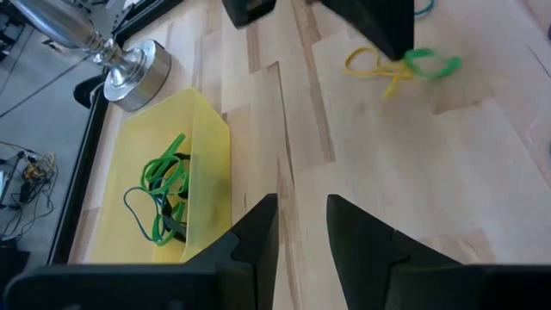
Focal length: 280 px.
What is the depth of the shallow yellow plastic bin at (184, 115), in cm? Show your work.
Physical span ≈ 13.8 cm
Edge pixels: (108, 176), (229, 176)
Span in the image = 229 − 108 = 121 px
Distance = focal length × physical span ÷ span in the image = 280 × 13.8 ÷ 121 = 31.9 cm
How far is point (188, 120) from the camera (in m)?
0.346
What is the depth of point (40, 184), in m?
2.451
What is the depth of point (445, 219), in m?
0.196
